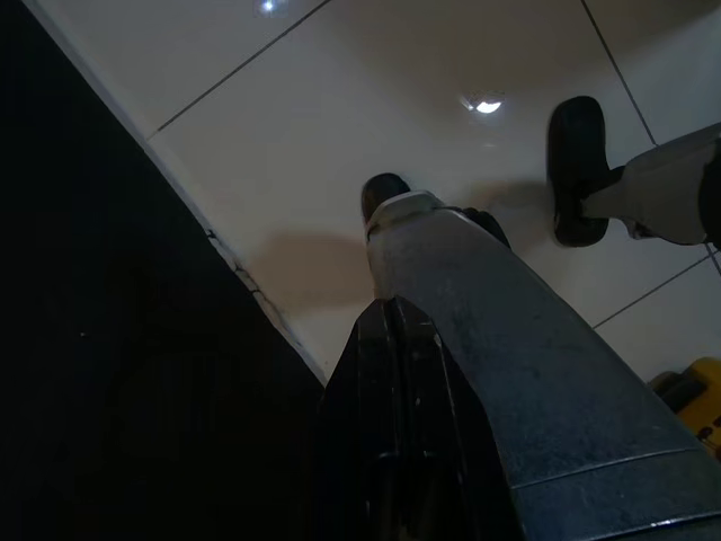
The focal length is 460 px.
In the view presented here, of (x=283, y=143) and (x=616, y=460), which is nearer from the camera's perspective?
(x=616, y=460)

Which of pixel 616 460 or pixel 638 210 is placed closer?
pixel 616 460

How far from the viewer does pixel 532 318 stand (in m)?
0.124

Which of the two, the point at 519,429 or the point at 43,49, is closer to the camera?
the point at 519,429

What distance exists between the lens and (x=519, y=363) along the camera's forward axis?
0.366 feet

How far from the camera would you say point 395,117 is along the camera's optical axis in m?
0.564

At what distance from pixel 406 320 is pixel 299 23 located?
551 millimetres

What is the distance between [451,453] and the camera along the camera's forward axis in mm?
65

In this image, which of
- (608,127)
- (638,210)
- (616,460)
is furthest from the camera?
(608,127)

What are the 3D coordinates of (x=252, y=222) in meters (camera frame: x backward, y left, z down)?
(-0.580, 0.141, -0.058)

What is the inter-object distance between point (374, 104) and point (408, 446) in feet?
1.785

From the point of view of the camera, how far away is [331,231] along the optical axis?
0.589 m

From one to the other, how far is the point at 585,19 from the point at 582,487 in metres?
0.611

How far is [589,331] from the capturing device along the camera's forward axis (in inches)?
4.73

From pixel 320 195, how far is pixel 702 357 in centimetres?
57.7

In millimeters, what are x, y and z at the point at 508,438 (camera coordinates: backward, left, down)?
(-95, -30, 35)

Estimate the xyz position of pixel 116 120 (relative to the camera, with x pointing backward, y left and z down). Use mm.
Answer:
(-548, 298, -179)

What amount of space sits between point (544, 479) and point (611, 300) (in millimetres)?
620

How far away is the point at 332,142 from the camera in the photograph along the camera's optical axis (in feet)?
1.867

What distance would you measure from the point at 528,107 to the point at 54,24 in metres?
0.562

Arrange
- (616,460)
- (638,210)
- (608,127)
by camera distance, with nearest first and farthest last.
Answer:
(616,460) < (638,210) < (608,127)

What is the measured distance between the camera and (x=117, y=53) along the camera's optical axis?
1.752 ft

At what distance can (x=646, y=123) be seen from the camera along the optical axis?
578mm
